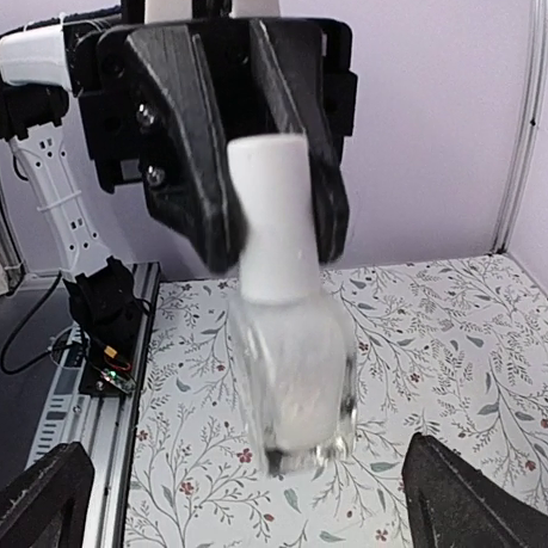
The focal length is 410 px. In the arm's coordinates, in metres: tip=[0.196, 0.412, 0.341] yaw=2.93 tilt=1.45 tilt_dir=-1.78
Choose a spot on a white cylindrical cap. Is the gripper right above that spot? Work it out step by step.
White cylindrical cap: pixel (270, 162)
Where the gripper would land: (244, 467)
Error right in the image ≈ 0.008 m
Error up in the image ≈ 0.019 m
Image right, in the arm's axes = (cos(yaw), sin(yaw)) = (cos(2.93), sin(2.93)) = (-0.978, 0.210)
Image up, in the arm's axes = (-sin(yaw), cos(yaw)) = (-0.210, -0.978)
Move = error right * image right + error up * image up = 0.008 * (-0.978, 0.210) + 0.019 * (-0.210, -0.978) = (-0.012, -0.017) m
Goal = tip + move = (0.196, 0.412) + (-0.012, -0.017) = (0.184, 0.395) m
Distance to move = sqrt((-0.012)^2 + (-0.017)^2) = 0.021 m
Lined up (within 0.02 m)? 0.021 >= 0.02, so no
